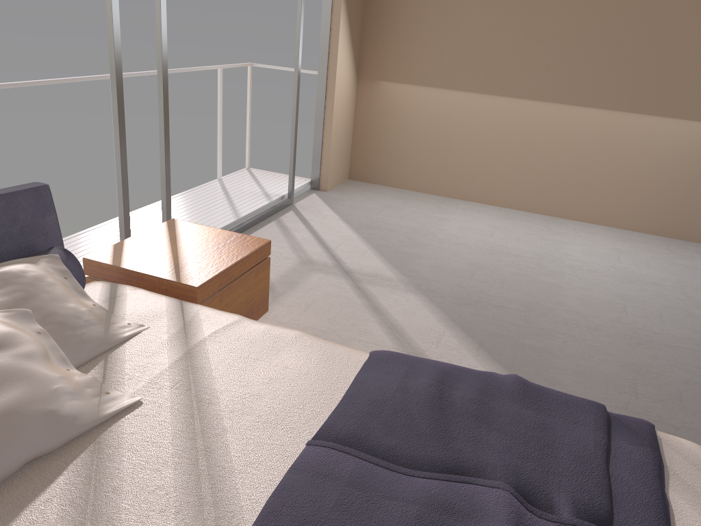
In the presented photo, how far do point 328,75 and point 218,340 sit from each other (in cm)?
394

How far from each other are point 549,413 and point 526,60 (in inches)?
171

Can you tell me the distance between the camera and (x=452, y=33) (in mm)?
5504

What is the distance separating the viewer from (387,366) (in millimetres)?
1933

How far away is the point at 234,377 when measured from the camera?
5.99ft

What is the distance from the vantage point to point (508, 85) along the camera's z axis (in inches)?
216

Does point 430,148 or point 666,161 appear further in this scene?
point 430,148

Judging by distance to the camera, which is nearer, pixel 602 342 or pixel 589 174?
pixel 602 342

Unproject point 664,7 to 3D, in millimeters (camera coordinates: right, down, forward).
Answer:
(2525, -2051, 4883)

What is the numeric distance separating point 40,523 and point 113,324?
820 millimetres

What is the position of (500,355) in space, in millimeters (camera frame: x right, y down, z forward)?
(794, 493, 3224)

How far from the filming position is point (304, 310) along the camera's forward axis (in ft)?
11.5

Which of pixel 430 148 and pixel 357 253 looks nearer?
pixel 357 253

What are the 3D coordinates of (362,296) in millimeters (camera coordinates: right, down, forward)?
(74, 205, 3752)

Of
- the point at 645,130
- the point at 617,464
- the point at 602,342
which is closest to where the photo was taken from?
the point at 617,464

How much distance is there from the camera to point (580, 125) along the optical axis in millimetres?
5385

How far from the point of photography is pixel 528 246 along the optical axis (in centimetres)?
489

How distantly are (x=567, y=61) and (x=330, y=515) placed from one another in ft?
16.2

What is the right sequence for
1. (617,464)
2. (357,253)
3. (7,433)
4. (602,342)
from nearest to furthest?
(7,433) → (617,464) → (602,342) → (357,253)

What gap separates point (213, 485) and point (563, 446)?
2.98 ft

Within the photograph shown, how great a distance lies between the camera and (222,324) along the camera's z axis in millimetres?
2111

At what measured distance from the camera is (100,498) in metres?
1.35

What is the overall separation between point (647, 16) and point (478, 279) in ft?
8.95
